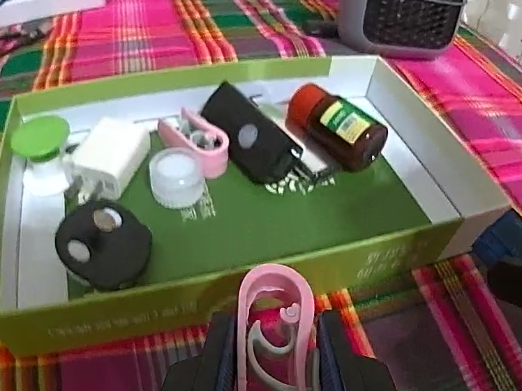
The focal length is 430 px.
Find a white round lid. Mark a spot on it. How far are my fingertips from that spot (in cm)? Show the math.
Where the fingertips would meet: at (270, 324), depth ≈ 13.1 cm
White round lid: at (177, 181), depth ≈ 20.1 cm
Forward = object depth − fingertip depth = 20.1 − 13.1 = 7.0 cm
Right of the fingertips ≈ -4.5 cm
Down from the fingertips ≈ -5.0 cm
Straight-line distance = √(forward² + right² + down²) = √(7.0² + (-4.5)² + (-5.0)²) = 9.7 cm
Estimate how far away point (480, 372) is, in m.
0.168
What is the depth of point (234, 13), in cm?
39.3
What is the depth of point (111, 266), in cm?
16.7
